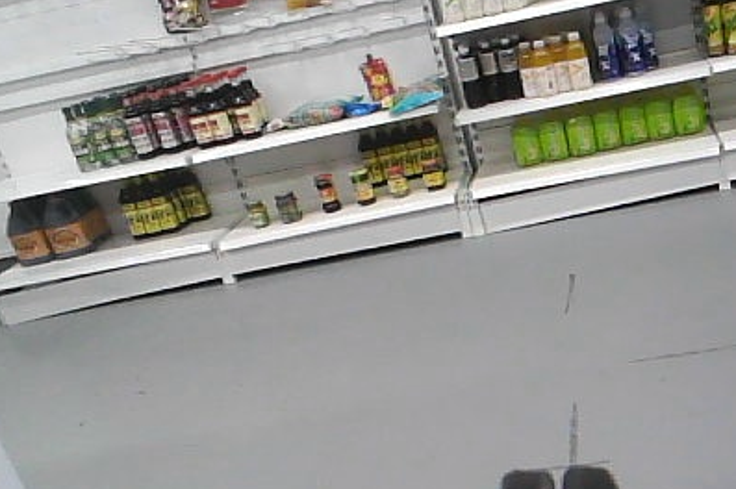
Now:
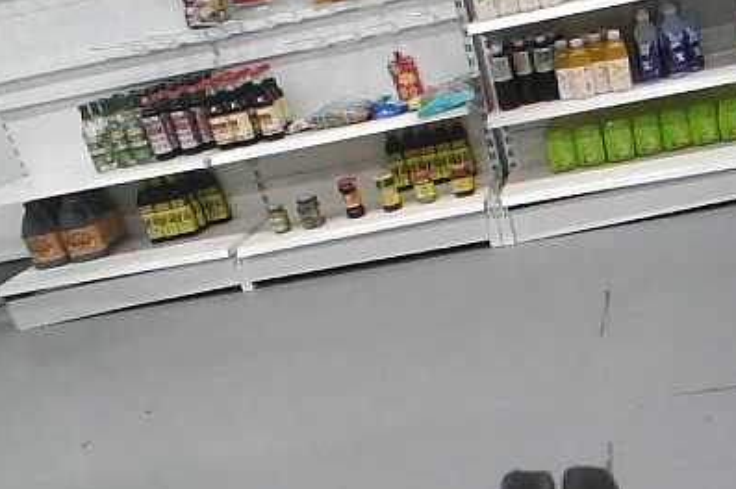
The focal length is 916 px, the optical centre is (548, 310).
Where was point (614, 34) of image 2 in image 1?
[574, 36]
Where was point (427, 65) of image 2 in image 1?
[397, 67]
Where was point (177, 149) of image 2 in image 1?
[158, 148]
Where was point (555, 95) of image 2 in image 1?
[520, 94]
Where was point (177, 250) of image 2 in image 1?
[160, 246]
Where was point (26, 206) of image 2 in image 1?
[11, 205]
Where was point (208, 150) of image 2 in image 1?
[189, 149]
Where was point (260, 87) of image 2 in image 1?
[238, 89]
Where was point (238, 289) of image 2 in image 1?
[219, 282]
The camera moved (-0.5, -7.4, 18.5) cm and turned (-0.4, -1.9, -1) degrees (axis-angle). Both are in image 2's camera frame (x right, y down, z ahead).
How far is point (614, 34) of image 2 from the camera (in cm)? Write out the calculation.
Match in image 1: (574, 36)
Lens distortion: small
With the camera's turn undone = (574, 36) rotated by (0.4, 1.9, 1) degrees = (609, 29)
Shift in x = 609 - 614 = -5 px, too small to triangulate
Depth ≈ 293.4 cm
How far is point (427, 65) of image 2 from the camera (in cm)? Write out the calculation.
Match in image 1: (397, 67)
Lens distortion: small
With the camera's turn undone = (397, 67) rotated by (0.4, 1.9, 1) degrees = (432, 59)
Shift in y = 59 - 65 = -6 px, too small to triangulate
Depth ≈ 331.9 cm
